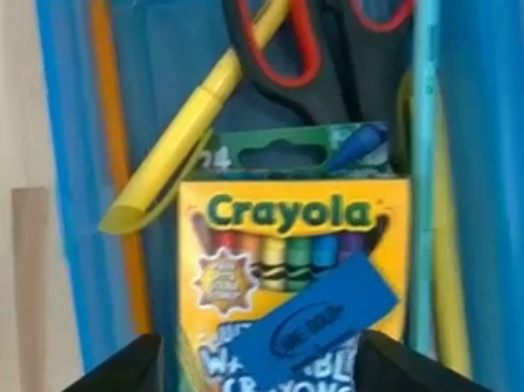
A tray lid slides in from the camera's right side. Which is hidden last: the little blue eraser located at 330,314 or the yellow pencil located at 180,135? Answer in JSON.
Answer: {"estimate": "the yellow pencil"}
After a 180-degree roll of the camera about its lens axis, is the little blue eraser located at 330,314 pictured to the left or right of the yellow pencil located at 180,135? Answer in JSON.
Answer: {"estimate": "left"}
